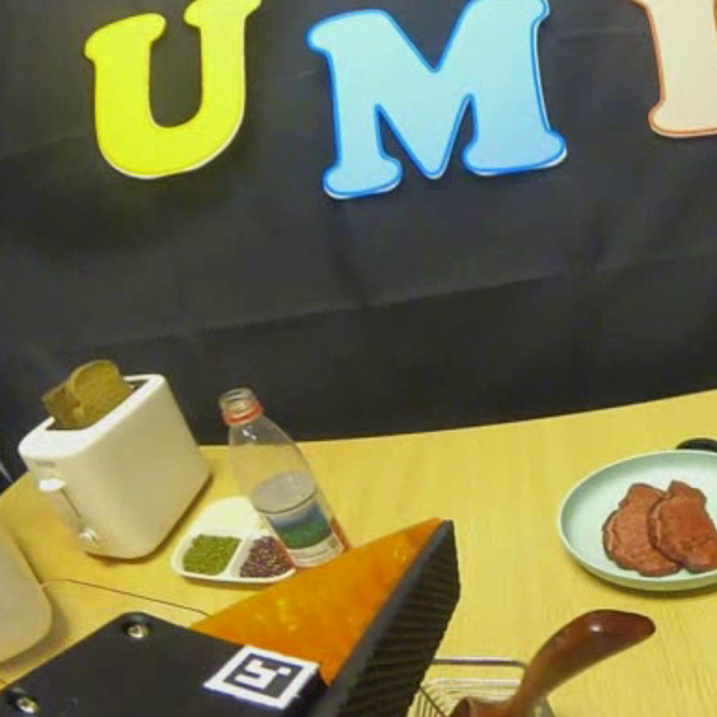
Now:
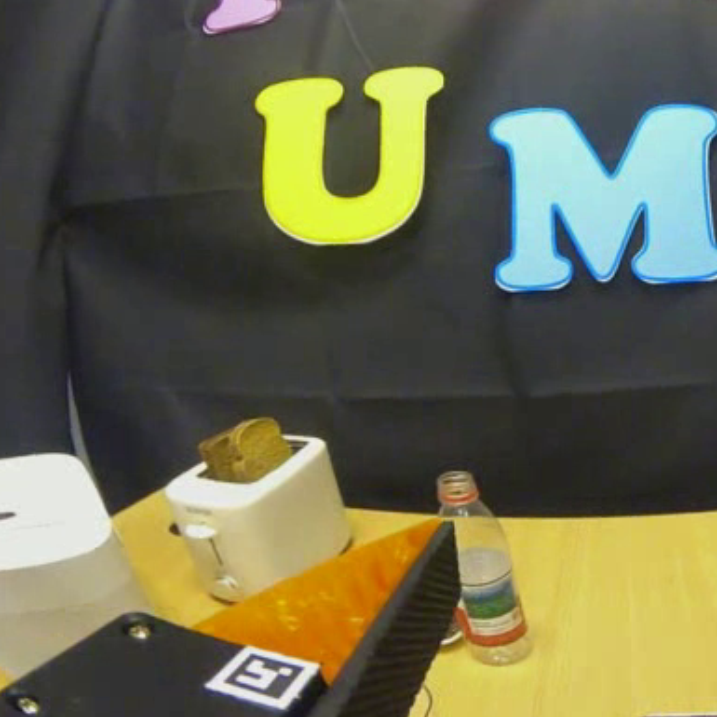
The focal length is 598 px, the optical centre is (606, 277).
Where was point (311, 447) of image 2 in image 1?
[150, 385]
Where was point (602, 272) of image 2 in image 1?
[432, 169]
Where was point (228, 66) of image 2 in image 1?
[61, 19]
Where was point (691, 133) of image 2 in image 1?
[518, 19]
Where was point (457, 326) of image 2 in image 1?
[292, 242]
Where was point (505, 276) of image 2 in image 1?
[333, 184]
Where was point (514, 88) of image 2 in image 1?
out of view
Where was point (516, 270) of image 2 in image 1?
[344, 177]
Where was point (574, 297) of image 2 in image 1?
[406, 197]
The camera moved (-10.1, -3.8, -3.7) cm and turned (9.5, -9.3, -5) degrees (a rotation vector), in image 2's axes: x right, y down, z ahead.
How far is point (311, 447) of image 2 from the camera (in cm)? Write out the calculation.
Match in image 1: (150, 385)
Lens distortion: too large to triangulate
Depth ≈ 63.4 cm
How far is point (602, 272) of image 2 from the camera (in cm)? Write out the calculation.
Match in image 1: (432, 169)
Lens distortion: too large to triangulate
Depth ≈ 90.7 cm
